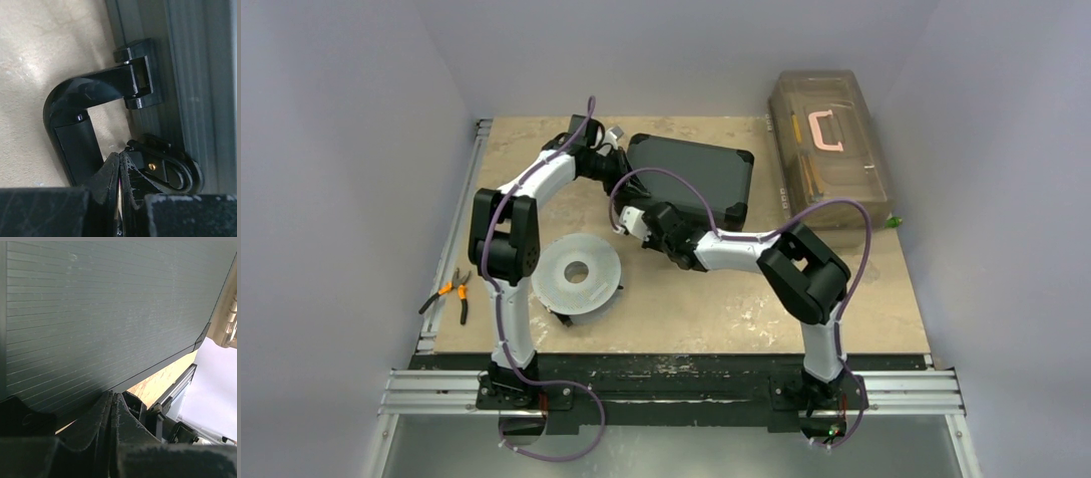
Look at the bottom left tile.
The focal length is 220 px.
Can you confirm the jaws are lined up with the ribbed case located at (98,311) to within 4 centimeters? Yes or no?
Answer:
No
